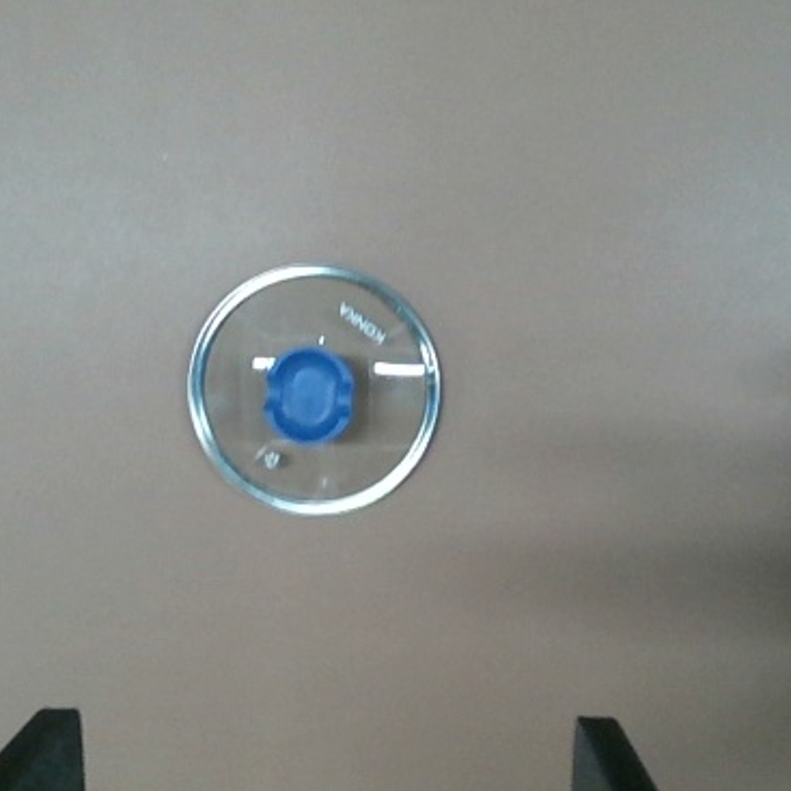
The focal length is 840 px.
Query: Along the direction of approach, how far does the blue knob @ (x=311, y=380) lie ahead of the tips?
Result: 0.368m
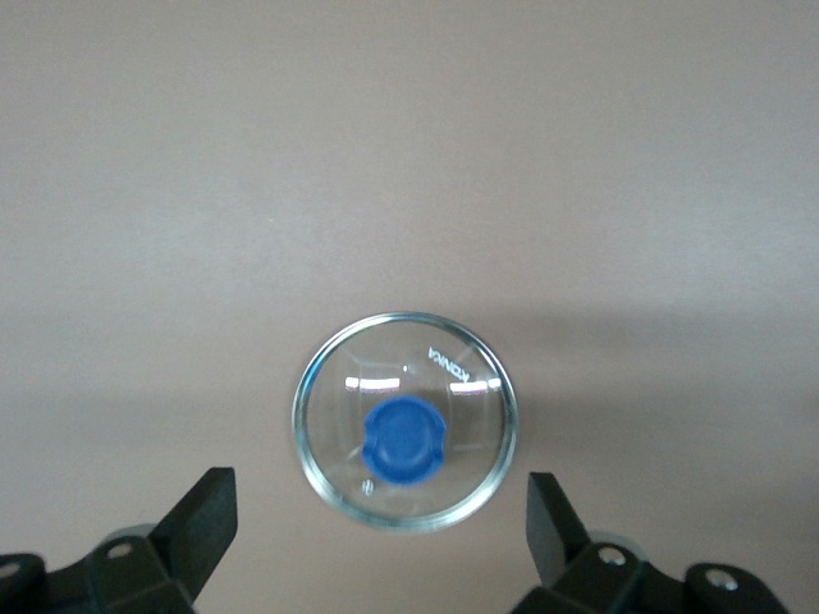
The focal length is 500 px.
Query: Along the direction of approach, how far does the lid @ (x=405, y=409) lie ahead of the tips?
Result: 0.166m
